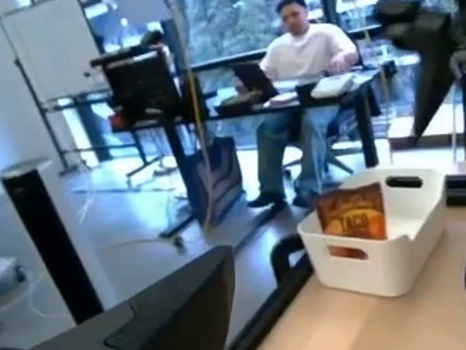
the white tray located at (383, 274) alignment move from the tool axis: Right by 8.6 centimetres; down by 20.7 centimetres
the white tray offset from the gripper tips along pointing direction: 34.5 centimetres
